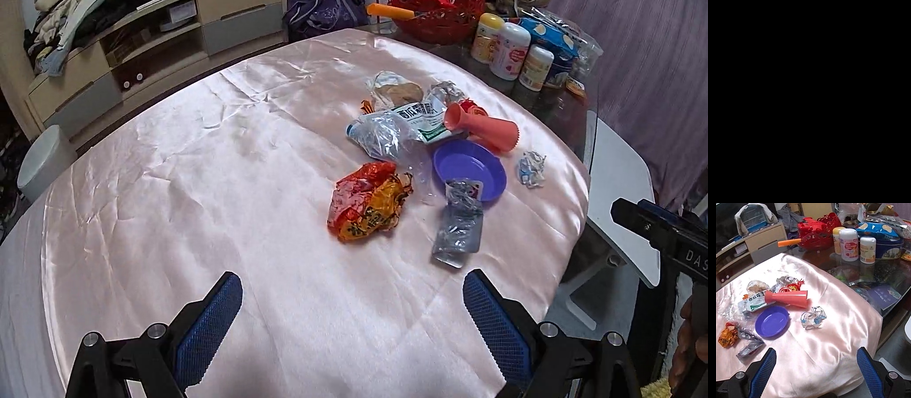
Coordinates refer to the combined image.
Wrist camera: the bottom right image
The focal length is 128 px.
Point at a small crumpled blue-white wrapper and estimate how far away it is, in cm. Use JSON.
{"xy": [814, 316], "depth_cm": 24.4}
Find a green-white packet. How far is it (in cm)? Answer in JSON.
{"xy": [755, 303], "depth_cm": 26.9}
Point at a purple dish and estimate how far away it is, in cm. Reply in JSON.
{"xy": [772, 324], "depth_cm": 26.0}
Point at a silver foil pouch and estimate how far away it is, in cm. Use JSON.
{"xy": [749, 348], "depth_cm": 21.4}
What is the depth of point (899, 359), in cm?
49.4
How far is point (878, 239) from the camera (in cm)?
31.7
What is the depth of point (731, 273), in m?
1.32
